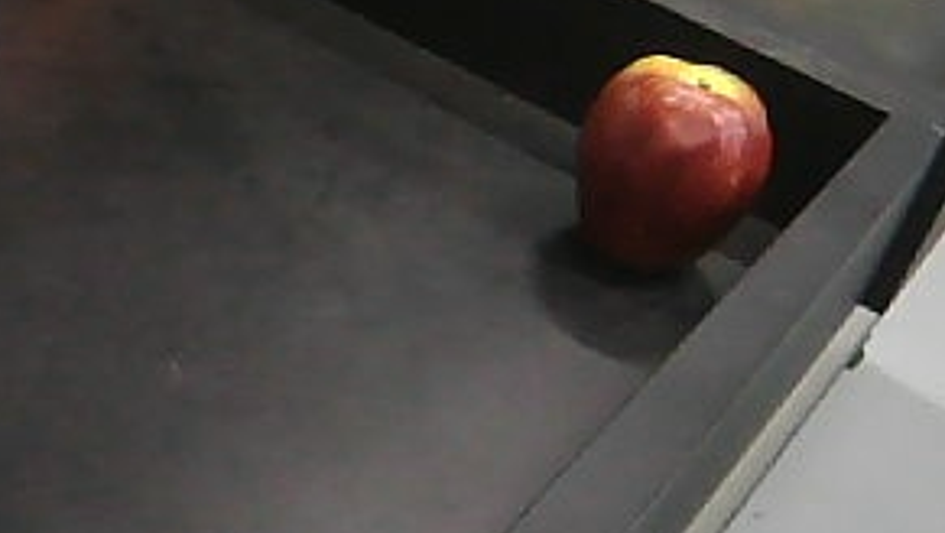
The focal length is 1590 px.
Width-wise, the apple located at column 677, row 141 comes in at 7.8 cm.
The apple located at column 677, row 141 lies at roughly 63.3 cm from the camera.
